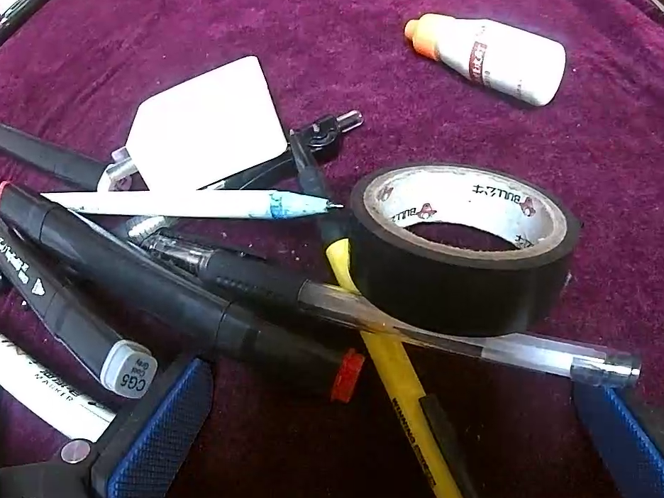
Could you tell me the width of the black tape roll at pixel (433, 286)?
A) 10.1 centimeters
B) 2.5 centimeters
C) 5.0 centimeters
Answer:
C
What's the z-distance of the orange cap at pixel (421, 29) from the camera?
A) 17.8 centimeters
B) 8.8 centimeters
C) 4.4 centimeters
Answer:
A
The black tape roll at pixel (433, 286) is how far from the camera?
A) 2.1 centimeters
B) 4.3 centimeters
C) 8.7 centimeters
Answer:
C
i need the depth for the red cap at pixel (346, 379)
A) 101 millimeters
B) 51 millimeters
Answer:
A
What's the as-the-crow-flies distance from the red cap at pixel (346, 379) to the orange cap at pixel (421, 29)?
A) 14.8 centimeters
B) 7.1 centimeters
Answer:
A
